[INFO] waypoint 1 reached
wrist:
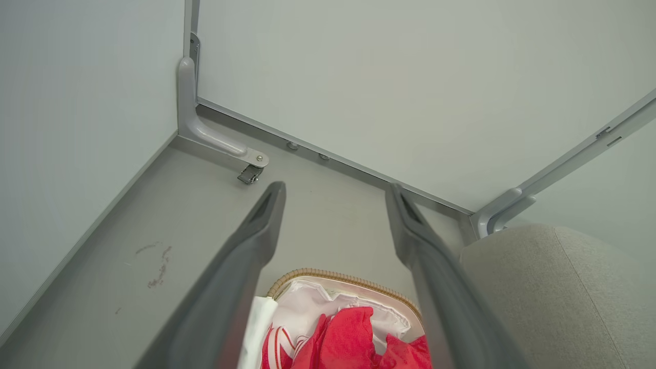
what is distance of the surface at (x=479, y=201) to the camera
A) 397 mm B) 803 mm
B) 803 mm
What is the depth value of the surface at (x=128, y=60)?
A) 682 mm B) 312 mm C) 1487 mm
B) 312 mm
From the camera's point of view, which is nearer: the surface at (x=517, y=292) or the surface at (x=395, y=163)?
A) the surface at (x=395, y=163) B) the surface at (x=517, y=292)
B) the surface at (x=517, y=292)
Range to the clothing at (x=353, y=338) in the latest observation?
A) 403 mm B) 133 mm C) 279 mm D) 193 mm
A) 403 mm
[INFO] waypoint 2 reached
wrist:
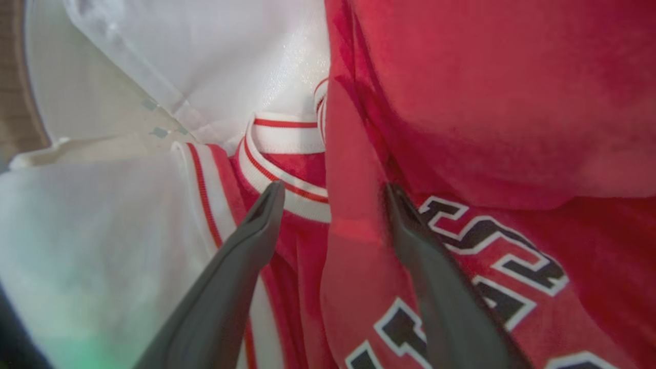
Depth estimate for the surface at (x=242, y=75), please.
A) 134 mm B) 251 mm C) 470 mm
A) 134 mm
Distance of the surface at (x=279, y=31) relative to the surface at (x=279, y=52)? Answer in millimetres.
10 mm
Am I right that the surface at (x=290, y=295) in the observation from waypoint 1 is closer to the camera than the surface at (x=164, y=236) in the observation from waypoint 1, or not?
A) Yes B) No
A) Yes
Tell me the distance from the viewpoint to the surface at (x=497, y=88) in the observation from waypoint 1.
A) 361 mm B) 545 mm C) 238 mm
B) 545 mm
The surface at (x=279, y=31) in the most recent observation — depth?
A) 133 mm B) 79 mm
A) 133 mm
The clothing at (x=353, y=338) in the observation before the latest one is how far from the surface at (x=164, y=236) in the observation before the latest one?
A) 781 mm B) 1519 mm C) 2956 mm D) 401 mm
D) 401 mm
